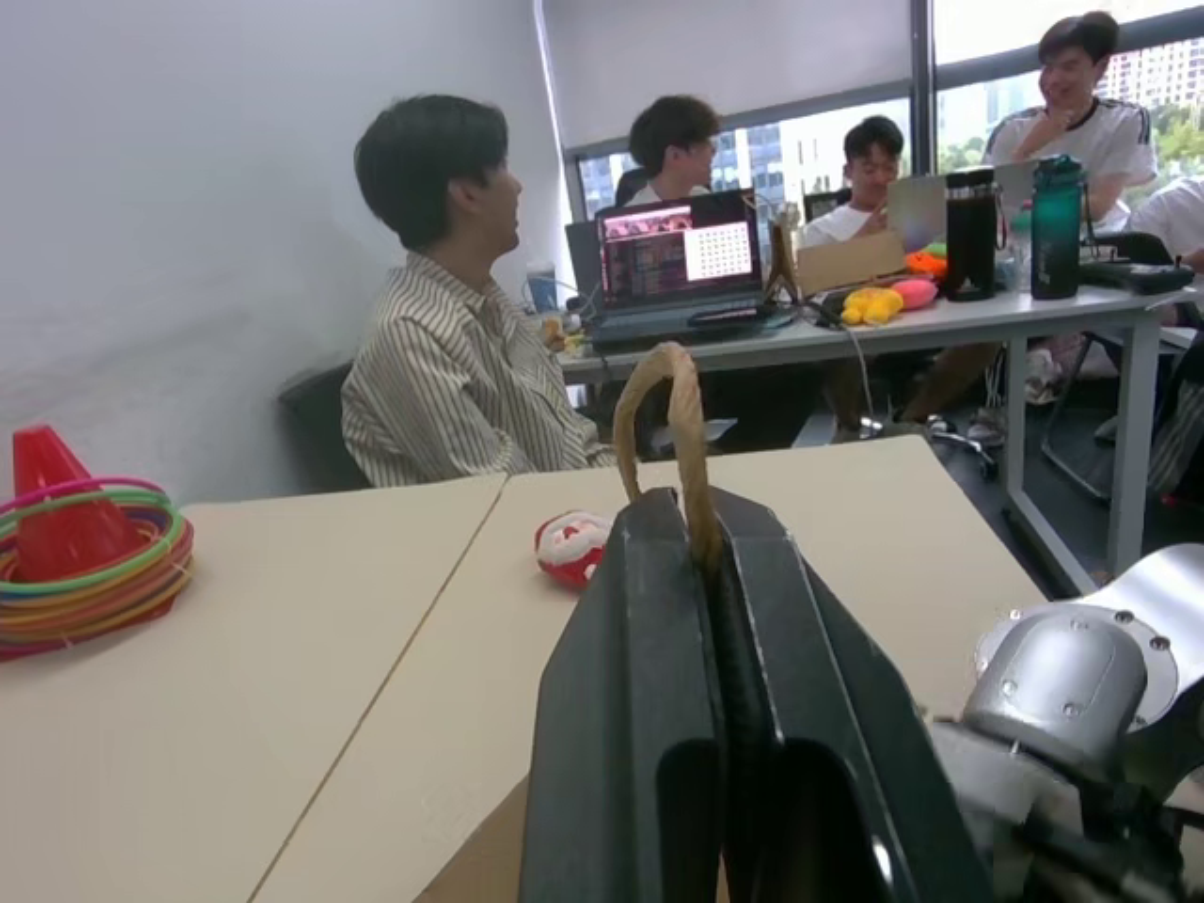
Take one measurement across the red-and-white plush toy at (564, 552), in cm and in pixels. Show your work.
True span ≈ 5.6 cm
Opposite edges: (553, 576), (585, 512)
Apparent span = √((585 - 553)² + (576 - 512)²) = 72 px
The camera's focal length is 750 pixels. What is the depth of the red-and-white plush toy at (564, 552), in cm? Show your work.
Distance from the camera = focal length × true span / apparent span = 750 × 5.6 / 72 = 58.3 cm
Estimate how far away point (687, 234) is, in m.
1.358
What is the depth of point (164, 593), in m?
0.636
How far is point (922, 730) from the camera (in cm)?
6.1
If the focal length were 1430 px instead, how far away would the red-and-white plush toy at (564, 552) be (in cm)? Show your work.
Distance from the camera = focal length × true span / apparent span = 1430 × 5.6 / 72 = 111.2 cm
